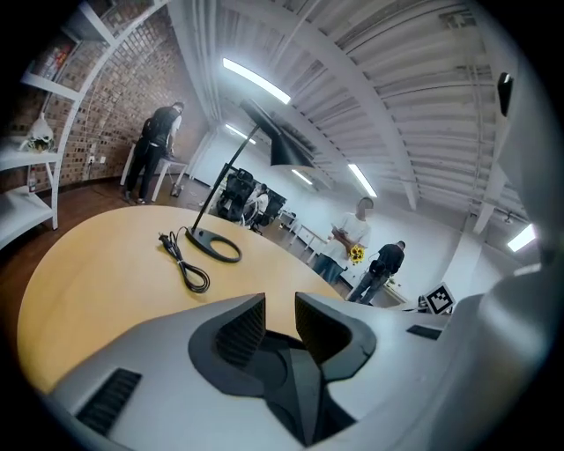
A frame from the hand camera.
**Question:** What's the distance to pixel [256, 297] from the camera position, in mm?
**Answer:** 96 millimeters

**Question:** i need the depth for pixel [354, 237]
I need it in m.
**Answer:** 1.399 meters

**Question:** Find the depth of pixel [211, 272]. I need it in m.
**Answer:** 0.304 meters

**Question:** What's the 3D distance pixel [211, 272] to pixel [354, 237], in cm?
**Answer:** 148.1 centimeters

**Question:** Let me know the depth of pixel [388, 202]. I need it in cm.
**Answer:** 302.8 centimeters

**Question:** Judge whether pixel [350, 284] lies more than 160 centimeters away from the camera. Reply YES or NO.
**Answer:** YES

